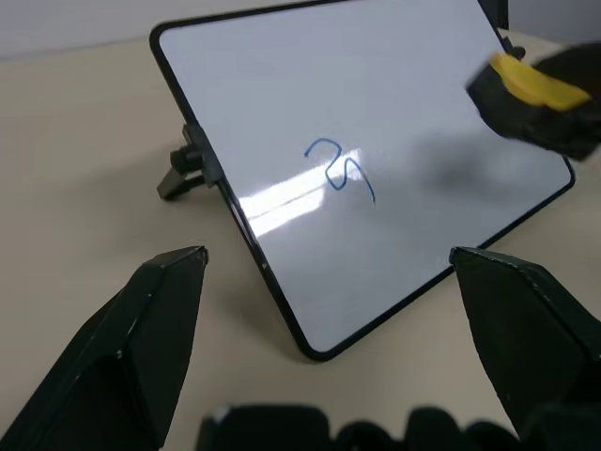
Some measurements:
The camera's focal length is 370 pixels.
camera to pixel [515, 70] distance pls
17.3cm
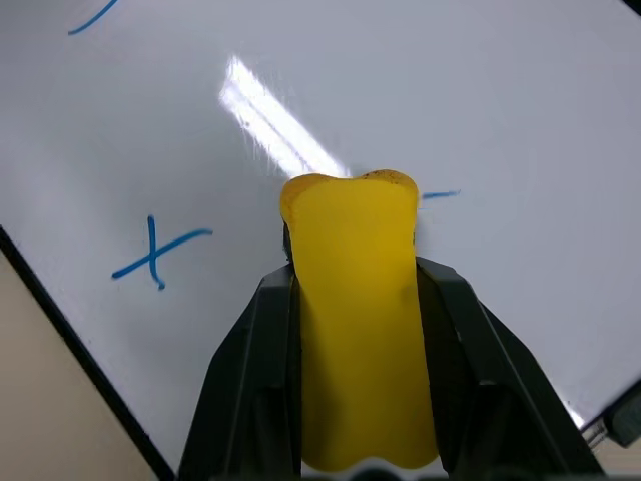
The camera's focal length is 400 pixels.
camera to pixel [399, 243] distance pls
9.2cm
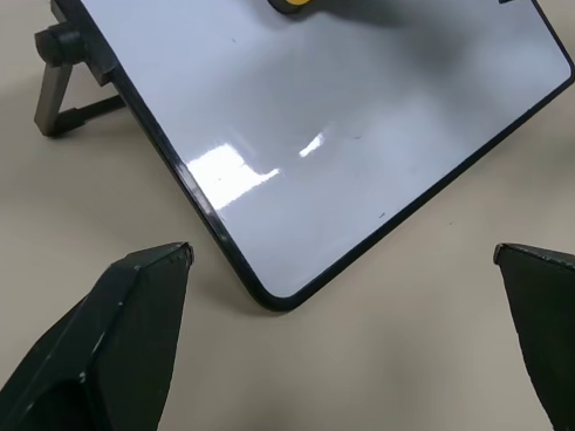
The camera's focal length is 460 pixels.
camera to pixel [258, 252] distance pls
18.0cm
